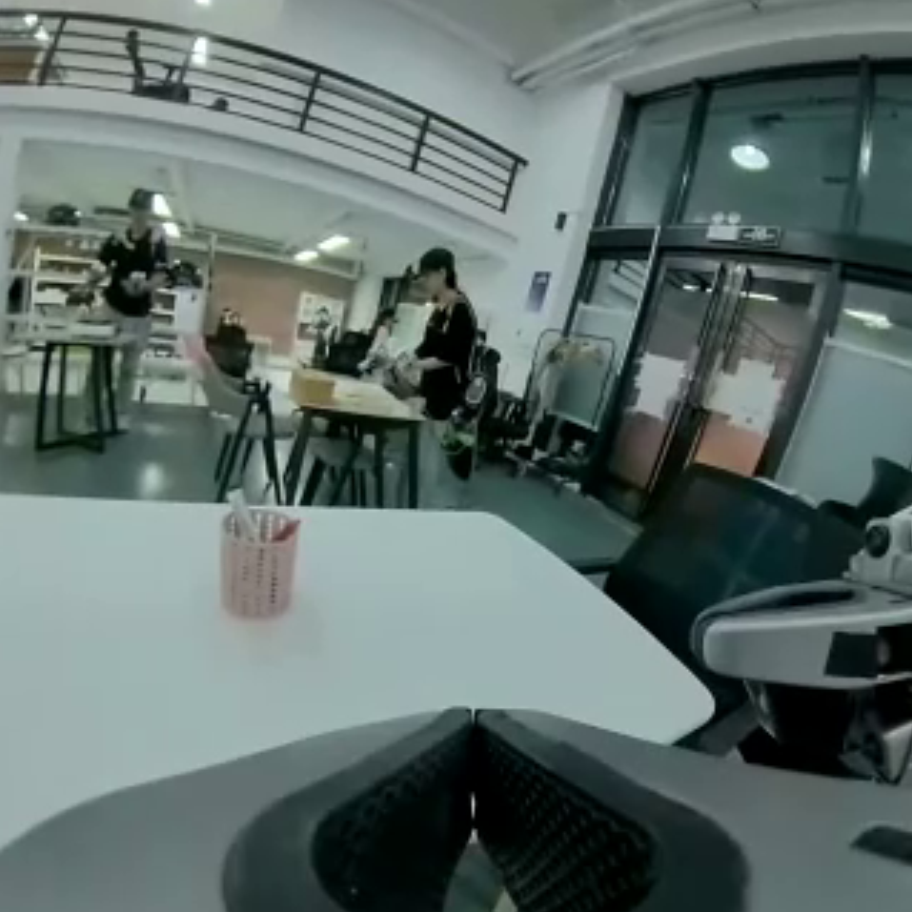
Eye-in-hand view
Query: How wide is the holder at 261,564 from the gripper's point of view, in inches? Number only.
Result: 3.0
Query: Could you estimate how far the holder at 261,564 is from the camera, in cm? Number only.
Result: 42.6
